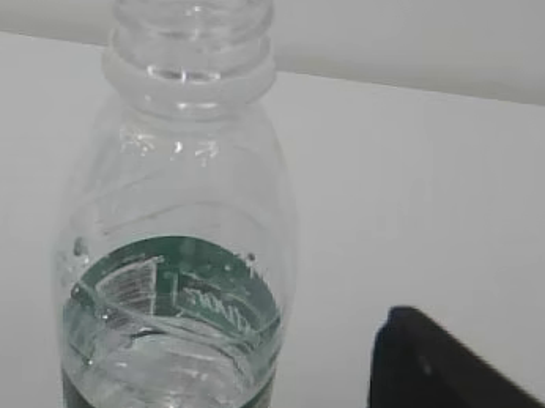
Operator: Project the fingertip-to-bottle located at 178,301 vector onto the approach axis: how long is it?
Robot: Around 4.8 cm forward.
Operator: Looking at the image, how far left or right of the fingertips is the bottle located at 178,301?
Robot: That's 0.4 cm right.
